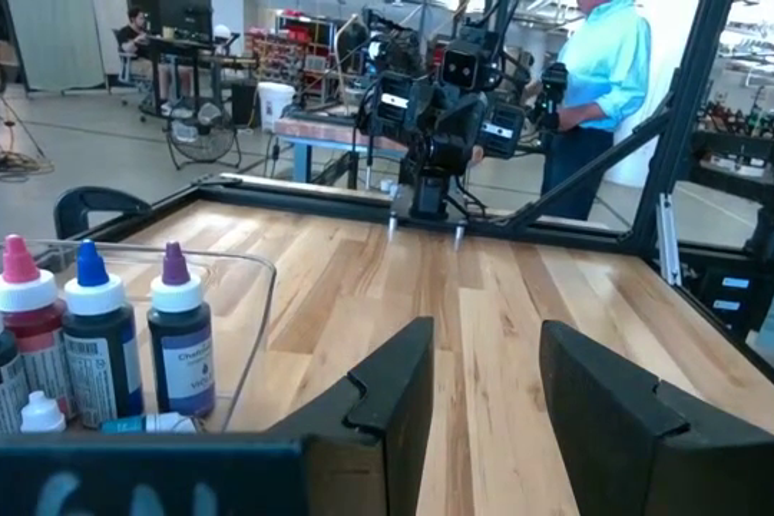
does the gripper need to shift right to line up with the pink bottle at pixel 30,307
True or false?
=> false
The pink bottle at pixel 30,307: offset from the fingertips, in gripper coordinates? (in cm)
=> left by 24.2, down by 5.4, forward by 13.1
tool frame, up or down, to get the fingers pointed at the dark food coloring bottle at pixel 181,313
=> down
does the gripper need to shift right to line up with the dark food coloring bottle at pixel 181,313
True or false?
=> false
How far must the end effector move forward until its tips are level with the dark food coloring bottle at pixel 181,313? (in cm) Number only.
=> 15.7
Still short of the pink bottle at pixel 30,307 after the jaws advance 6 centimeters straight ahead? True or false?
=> true
